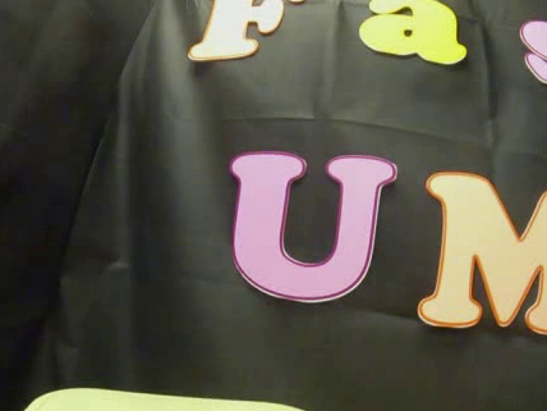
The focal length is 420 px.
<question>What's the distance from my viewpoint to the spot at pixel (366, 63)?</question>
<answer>782 millimeters.</answer>
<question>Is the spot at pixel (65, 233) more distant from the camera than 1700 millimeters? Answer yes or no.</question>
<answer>No.</answer>
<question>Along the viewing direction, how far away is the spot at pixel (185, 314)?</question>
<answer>738 millimeters.</answer>
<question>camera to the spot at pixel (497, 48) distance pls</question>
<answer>728 millimeters.</answer>
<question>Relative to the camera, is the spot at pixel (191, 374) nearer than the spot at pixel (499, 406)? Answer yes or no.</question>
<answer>No.</answer>
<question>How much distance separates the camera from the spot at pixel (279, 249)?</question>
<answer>722 millimeters.</answer>
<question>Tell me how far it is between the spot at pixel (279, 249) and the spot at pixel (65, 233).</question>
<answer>449 millimeters.</answer>
